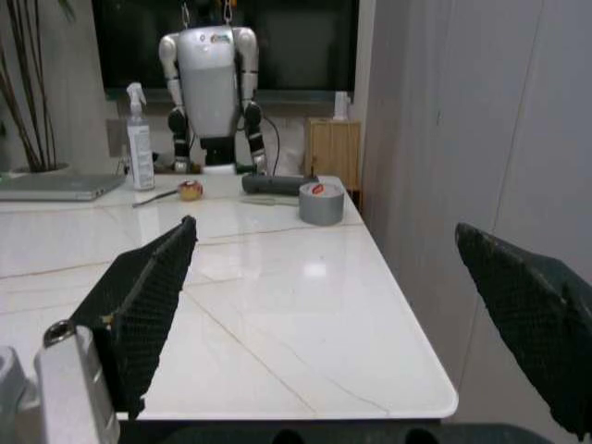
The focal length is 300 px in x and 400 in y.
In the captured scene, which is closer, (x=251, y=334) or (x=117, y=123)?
(x=251, y=334)

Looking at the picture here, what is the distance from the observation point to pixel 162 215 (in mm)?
690

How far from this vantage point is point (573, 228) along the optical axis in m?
0.705

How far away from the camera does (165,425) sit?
0.286 metres

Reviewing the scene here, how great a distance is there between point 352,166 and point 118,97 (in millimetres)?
1901

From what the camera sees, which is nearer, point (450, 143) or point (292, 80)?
point (450, 143)

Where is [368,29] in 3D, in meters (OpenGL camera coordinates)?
(0.562, 1.089, -2.226)

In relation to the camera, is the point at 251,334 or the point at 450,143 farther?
the point at 450,143

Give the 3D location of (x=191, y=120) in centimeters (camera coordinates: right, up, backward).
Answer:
(-36.6, 27.6, -106.8)

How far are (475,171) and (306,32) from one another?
5.325 feet

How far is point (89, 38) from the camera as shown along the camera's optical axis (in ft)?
7.817

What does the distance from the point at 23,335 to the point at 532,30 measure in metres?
1.192

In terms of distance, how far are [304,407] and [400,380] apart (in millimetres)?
105

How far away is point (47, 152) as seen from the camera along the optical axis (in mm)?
2425

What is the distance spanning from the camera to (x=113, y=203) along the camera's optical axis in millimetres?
748

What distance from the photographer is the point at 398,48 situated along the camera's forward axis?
1635 mm

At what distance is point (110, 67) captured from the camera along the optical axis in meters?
2.312
